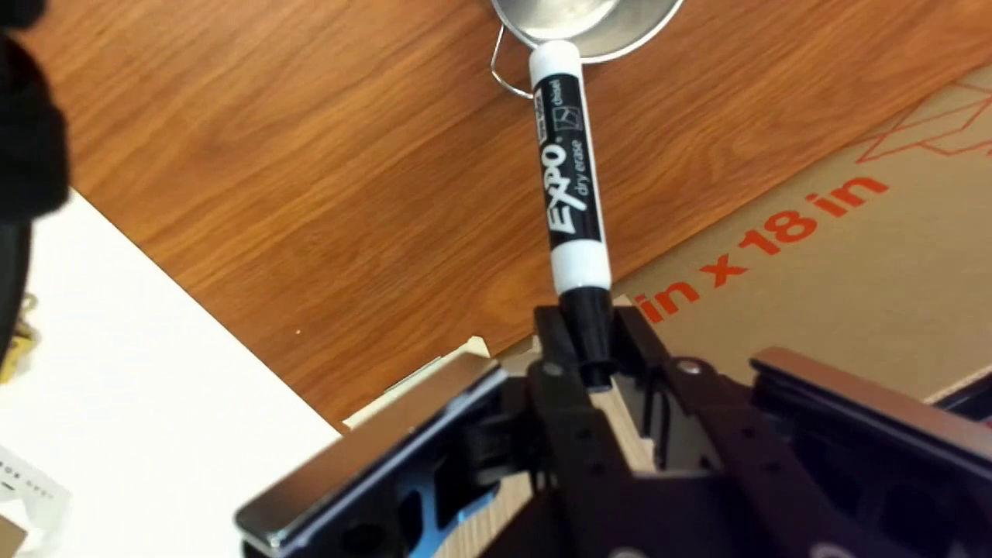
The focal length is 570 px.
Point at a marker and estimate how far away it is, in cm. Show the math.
Position in the image: (580, 258)
Edges: (546, 219), (600, 211)
Apparent size = √((600 − 546)² + (219 − 211)²) = 55 px
Physical size ≈ 1.7 cm
Distance from the camera = focal length × physical size ÷ apparent size = 570 × 1.7 ÷ 55 = 17.6 cm
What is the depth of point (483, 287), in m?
0.370
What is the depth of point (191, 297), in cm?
34.8
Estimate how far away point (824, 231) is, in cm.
32.4
